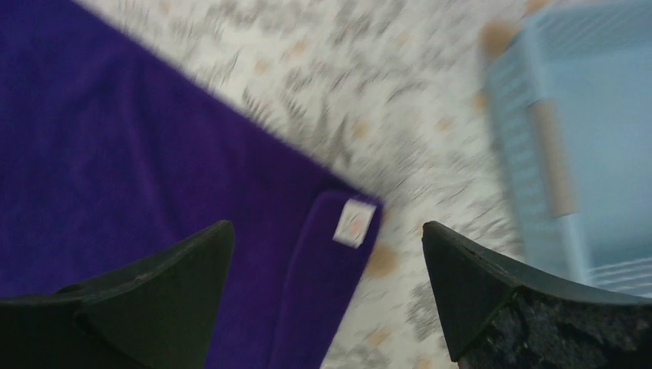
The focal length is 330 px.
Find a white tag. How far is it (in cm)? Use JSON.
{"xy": [358, 211], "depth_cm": 29.3}
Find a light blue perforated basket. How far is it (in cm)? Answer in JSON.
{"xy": [569, 86], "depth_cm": 31.3}
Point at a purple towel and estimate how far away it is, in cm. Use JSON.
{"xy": [137, 163], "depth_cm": 29.4}
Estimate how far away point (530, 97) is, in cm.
24.0
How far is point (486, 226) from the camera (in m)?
0.302
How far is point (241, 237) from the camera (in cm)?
29.0
